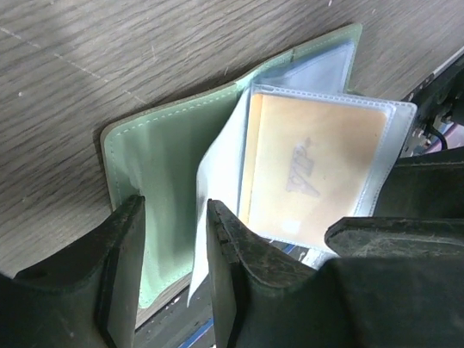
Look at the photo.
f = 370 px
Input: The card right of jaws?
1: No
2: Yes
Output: 2
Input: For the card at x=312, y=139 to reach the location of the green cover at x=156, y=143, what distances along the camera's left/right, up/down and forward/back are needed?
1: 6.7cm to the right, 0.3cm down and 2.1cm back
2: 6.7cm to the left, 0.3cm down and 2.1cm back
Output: 2
